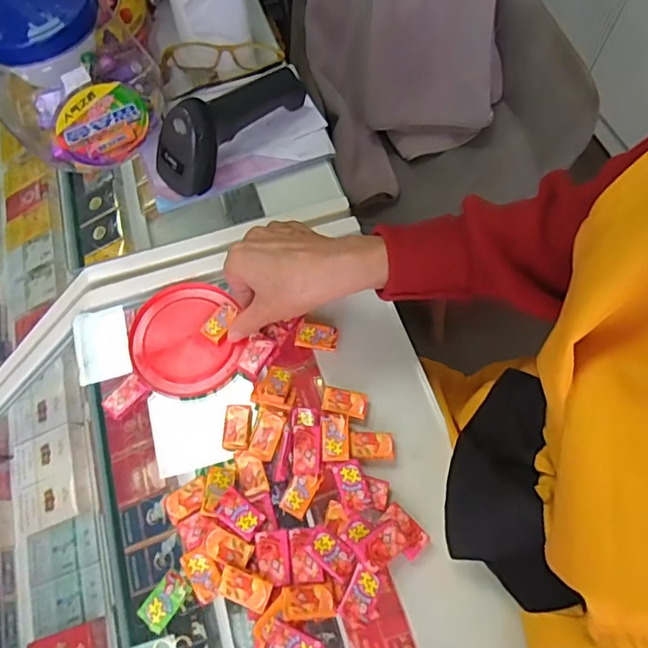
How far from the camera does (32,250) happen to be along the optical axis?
0.770 m

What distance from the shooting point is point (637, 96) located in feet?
4.377

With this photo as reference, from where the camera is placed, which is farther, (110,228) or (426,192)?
(426,192)

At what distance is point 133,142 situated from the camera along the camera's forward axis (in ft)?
1.660

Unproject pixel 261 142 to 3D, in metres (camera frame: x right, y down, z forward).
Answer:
(-0.066, -0.189, 0.554)

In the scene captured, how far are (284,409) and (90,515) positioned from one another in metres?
0.337

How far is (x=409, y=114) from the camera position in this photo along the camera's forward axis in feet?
3.483

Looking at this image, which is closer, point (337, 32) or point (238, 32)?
point (238, 32)

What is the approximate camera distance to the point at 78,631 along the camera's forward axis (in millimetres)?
574

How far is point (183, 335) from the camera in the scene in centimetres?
46.2

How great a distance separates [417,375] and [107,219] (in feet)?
1.717

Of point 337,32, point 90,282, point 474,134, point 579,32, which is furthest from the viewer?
point 579,32

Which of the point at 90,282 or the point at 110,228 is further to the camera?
the point at 110,228

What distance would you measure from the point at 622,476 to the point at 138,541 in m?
0.528

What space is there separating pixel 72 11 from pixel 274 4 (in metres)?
1.600

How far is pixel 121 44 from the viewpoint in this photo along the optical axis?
0.544 meters

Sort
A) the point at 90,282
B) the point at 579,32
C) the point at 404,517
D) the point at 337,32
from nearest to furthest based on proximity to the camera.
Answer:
the point at 404,517 < the point at 90,282 < the point at 337,32 < the point at 579,32

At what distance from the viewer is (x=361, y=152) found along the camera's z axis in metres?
1.070

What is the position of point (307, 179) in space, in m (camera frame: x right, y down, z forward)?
(-0.017, -0.148, 0.547)

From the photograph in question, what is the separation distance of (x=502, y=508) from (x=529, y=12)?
95.3 cm

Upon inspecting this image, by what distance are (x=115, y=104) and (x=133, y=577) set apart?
476 millimetres

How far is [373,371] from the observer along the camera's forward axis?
1.524 ft

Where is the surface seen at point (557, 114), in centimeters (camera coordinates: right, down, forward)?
(44.3, -40.0, 103.7)
